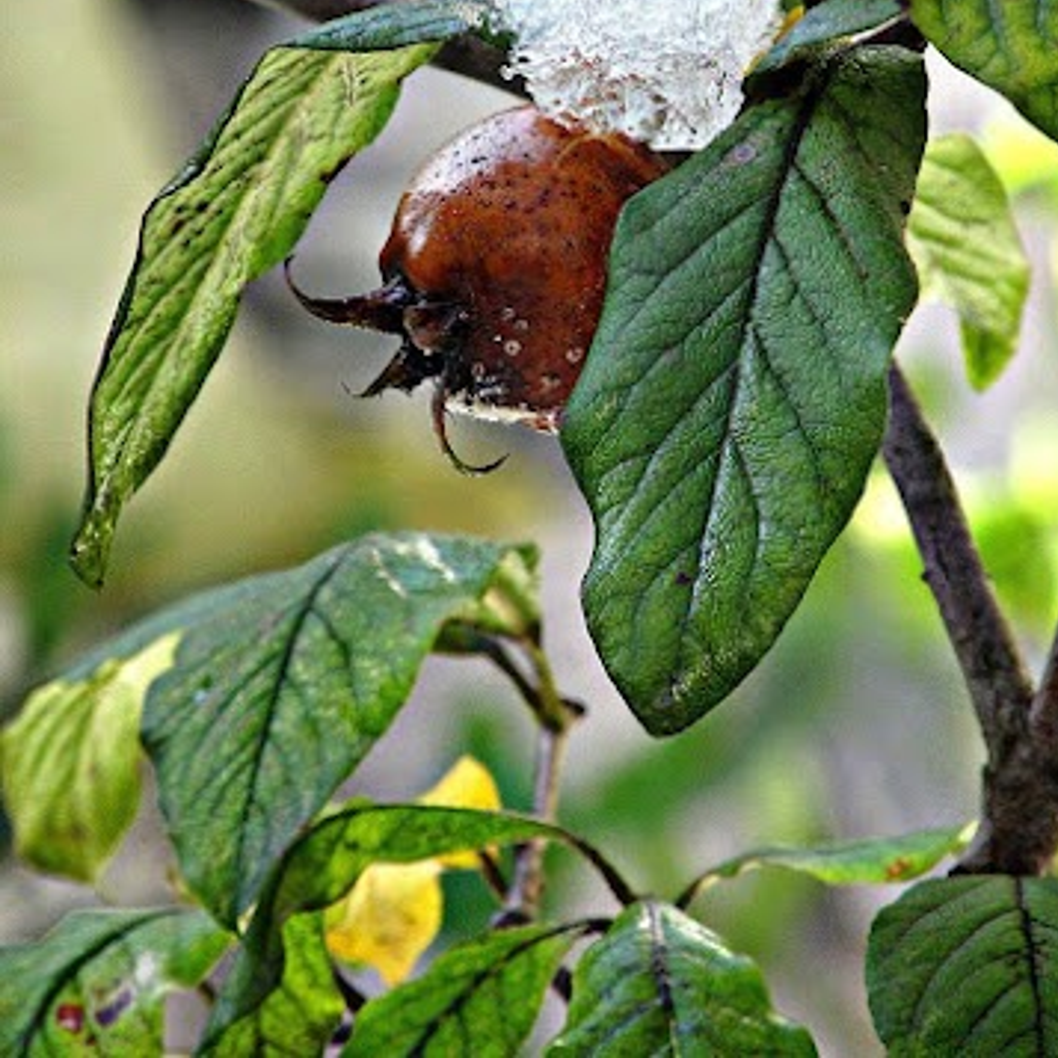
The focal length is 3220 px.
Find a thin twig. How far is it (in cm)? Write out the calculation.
Pixel: (955, 573)
Edge pixels: (890, 368), (1015, 742)
Size in the image = √((1015 − 890)² + (742 − 368)²) = 394 px
Actual size ≈ 4.7 cm
Depth = focal length × actual size / size in the image = 3220 × 4.7 / 394 = 38.4 cm
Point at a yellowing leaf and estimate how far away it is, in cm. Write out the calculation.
Pixel: (407, 887)
Edge pixels: (357, 964), (484, 766)
Size in the image = √((484 − 357)² + (964 − 766)²) = 235 px
Actual size ≈ 3.3 cm
Depth = focal length × actual size / size in the image = 3220 × 3.3 / 235 = 45.2 cm
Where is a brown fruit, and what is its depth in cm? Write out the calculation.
Pixel: (499, 265)
Edge pixels: (437, 425), (576, 128)
Size in the image = √((576 − 437)² + (425 − 128)²) = 328 px
Actual size ≈ 3.5 cm
Depth = focal length × actual size / size in the image = 3220 × 3.5 / 328 = 34.4 cm
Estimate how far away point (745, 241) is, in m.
0.318
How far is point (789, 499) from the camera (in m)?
0.300
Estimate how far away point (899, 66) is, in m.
0.324
